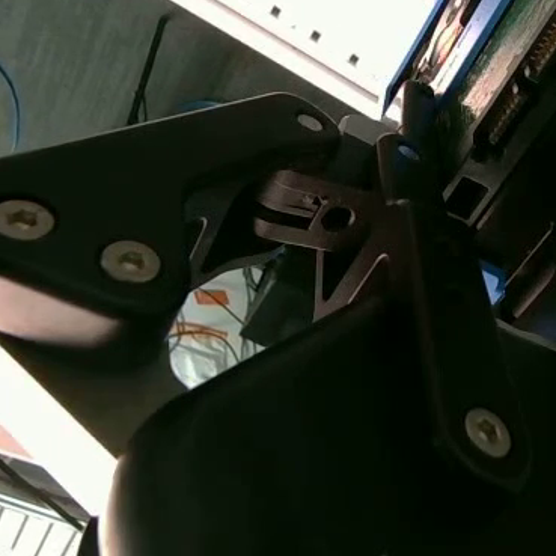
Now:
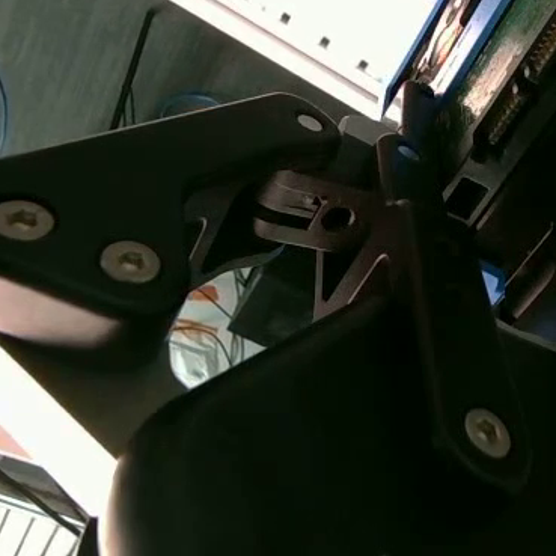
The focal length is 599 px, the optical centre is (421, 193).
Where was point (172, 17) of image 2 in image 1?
[184, 23]
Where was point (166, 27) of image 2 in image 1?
[178, 34]
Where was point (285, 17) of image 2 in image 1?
[315, 35]
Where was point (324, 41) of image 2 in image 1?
[353, 58]
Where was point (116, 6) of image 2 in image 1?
[129, 13]
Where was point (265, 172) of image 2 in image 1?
on the gripper
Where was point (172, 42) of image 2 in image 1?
[184, 48]
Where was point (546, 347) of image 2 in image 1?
on the gripper
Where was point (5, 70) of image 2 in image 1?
[18, 75]
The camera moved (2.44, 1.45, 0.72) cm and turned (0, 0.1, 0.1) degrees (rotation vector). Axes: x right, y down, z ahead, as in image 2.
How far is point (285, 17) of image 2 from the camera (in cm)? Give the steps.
In image 1: (315, 35)
Lens distortion: small
Without the rotation = (315, 35) rotated by (0, -0.1, -0.1) degrees = (314, 35)
Disparity in x = 314 − 285 = 29 px
Pixels from centre = 314 − 421 = -107 px
Depth = (focal length × move right − pixels from centre × move ahead) ÷ disparity = (599 × 2.44 − (-107) × 0.72) ÷ 29 = (1461.56 − (-77.04)) ÷ 29 = 1538.6 ÷ 29 = 53.1 cm
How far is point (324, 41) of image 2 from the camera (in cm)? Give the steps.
In image 1: (353, 58)
Lens distortion: small
Without the rotation = (353, 58) rotated by (0, -0.1, -0.1) degrees = (352, 58)
Disparity in x = 352 − 324 = 28 px
Pixels from centre = 352 − 421 = -69 px
Depth = (focal length × move right − pixels from centre × move ahead) ÷ disparity = (599 × 2.44 − (-69) × 0.72) ÷ 28 = (1461.56 − (-49.68)) ÷ 28 = 1511.24 ÷ 28 = 54.0 cm
